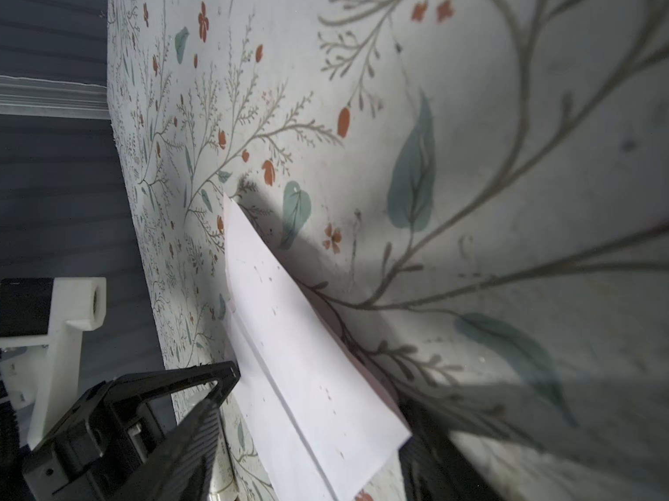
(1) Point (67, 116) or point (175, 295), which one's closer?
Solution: point (175, 295)
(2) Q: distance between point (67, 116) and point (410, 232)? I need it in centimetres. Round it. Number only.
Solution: 78
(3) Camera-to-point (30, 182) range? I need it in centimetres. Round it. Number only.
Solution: 51
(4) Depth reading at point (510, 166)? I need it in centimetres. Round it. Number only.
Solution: 6
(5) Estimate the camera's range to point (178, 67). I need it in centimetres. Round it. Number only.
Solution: 20
